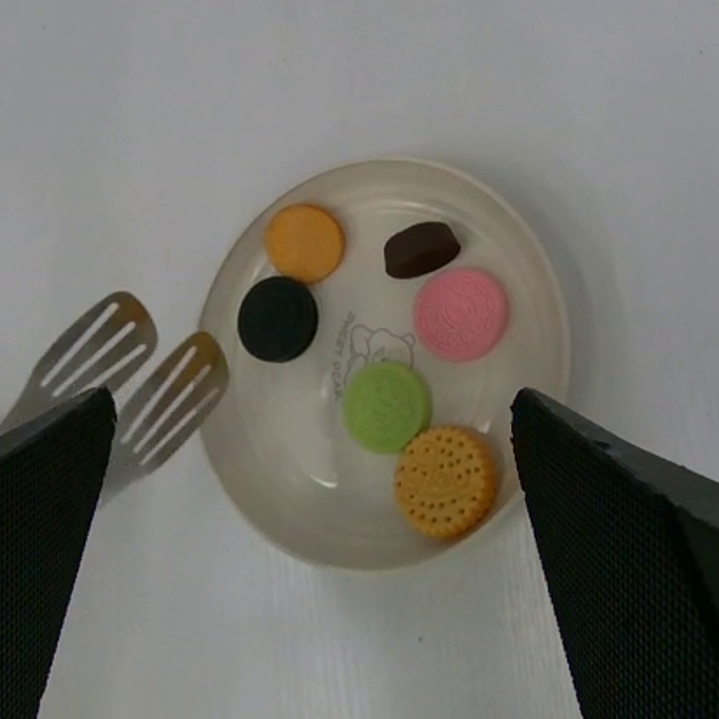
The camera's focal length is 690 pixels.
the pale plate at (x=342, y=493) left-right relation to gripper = right
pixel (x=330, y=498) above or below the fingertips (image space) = below
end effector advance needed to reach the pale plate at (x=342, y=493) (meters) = 0.066
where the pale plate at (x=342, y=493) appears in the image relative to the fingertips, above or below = below
